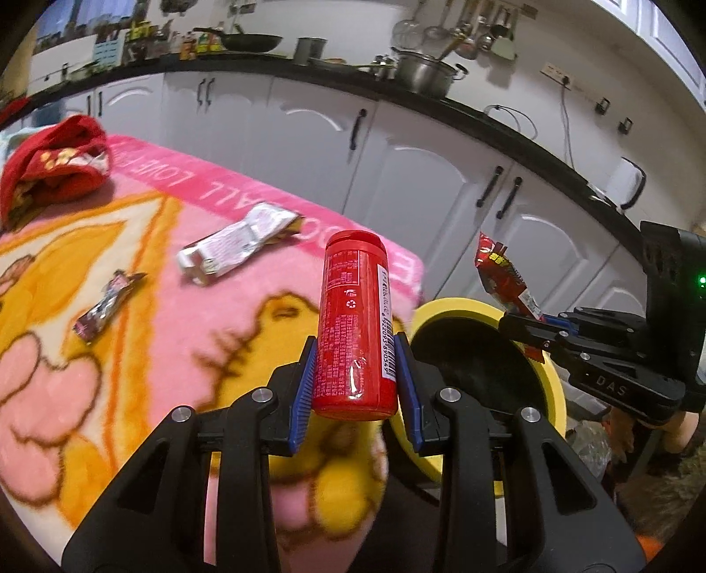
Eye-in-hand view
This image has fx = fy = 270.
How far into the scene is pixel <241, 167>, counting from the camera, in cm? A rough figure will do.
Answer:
roughly 96 cm
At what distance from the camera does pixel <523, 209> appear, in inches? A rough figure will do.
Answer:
roughly 23 in
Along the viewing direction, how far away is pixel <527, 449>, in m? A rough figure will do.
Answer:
roughly 0.05 m
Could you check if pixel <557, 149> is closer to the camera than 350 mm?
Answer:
no
